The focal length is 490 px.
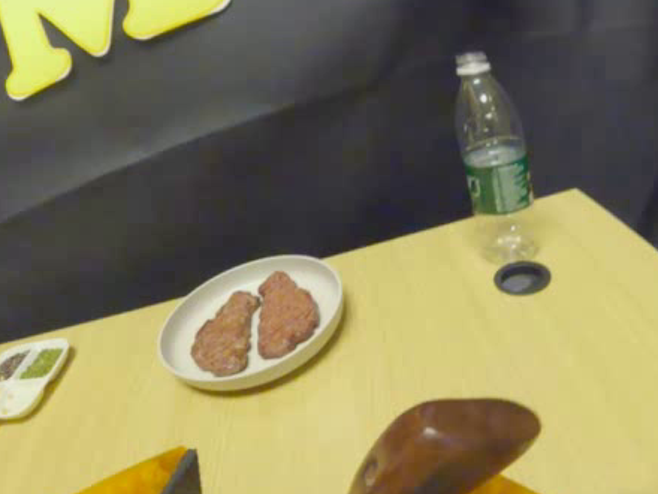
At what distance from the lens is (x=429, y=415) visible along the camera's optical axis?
8.7 centimetres

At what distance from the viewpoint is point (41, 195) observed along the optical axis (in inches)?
24.11

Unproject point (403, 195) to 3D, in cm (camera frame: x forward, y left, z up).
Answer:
(64.6, -10.1, 8.0)

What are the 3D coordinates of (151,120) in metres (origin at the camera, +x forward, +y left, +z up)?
(0.588, 0.231, 0.192)

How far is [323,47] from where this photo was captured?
0.562 metres

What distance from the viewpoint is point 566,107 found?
1.945 feet

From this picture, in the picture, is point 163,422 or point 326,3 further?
point 326,3

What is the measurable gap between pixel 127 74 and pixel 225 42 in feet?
0.455

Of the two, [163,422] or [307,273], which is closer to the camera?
[163,422]

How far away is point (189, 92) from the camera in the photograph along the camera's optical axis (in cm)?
57.8

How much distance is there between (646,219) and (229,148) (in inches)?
25.68

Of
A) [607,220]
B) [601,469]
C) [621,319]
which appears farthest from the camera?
[607,220]

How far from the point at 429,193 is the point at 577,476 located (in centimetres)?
48.5

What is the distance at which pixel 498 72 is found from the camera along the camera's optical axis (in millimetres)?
576

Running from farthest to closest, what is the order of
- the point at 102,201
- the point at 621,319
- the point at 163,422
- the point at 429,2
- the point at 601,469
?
the point at 102,201 → the point at 429,2 → the point at 163,422 → the point at 621,319 → the point at 601,469

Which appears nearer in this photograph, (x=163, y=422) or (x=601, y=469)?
(x=601, y=469)

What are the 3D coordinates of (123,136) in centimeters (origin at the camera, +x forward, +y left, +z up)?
(59.4, 27.4, 17.2)

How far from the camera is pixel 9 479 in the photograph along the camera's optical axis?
0.341 meters

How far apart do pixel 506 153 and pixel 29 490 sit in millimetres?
545

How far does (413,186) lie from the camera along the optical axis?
642mm

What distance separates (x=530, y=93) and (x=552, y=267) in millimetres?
321

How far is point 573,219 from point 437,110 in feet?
0.801

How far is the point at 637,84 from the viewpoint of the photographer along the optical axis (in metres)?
0.577
